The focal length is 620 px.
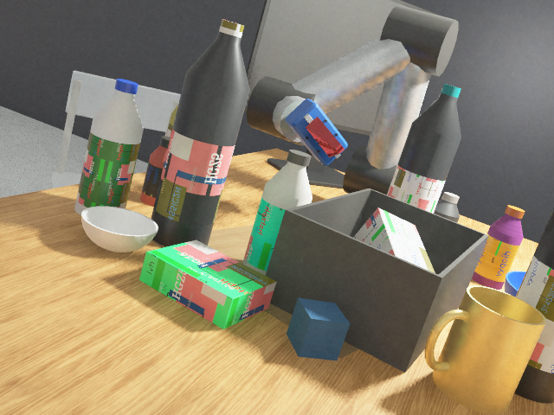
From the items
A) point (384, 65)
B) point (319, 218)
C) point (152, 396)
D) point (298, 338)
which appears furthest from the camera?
point (384, 65)

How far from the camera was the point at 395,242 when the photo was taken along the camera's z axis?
0.814 metres

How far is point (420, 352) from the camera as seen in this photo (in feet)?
2.441

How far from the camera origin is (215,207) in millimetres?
863

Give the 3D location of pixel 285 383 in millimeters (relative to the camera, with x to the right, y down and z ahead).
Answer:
(8, 173, 606)

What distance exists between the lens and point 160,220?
0.847 meters

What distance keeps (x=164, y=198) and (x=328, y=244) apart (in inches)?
9.85

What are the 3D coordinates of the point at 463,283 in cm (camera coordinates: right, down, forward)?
(26.3, 10.7, 87.2)

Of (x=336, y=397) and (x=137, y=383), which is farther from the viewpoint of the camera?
(x=336, y=397)

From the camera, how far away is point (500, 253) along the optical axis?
3.521ft

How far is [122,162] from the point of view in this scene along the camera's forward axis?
33.57 inches

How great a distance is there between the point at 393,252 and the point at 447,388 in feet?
0.617

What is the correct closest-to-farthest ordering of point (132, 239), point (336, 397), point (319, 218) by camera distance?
point (336, 397), point (132, 239), point (319, 218)

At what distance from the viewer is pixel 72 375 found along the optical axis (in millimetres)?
523

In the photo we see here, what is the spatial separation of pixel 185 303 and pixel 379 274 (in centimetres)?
22.1

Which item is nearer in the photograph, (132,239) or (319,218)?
(132,239)

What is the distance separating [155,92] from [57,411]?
2.030 meters

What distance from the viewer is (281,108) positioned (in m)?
1.098

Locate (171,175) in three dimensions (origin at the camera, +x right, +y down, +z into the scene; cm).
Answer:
(-14.1, -4.4, 82.9)

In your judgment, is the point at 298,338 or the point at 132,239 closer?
the point at 298,338

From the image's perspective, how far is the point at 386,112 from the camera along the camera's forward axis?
3.808 feet

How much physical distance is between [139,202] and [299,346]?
0.440m

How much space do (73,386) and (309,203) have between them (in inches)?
15.49
